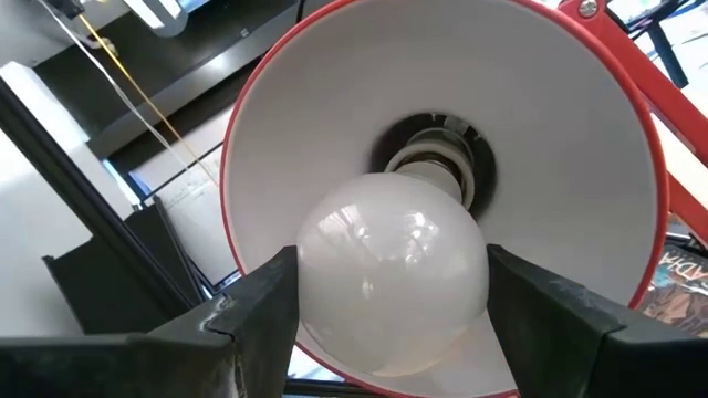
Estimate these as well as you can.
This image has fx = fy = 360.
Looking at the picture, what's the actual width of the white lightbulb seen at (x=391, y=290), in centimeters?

5.0 cm

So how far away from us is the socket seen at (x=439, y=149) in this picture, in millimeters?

141 mm

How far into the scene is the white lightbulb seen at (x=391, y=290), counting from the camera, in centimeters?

9.0 cm

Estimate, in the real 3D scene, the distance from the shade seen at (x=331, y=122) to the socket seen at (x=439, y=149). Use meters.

0.045 m

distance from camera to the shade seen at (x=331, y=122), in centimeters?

14.5 cm

